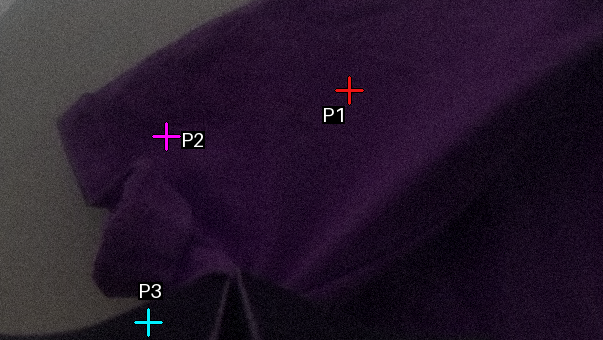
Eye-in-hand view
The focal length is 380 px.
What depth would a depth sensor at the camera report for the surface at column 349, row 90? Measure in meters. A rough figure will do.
0.15
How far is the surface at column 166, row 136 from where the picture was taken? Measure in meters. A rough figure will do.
0.15
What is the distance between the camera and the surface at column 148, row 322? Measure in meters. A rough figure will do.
0.06
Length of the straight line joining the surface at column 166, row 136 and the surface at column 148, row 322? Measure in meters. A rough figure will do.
0.11
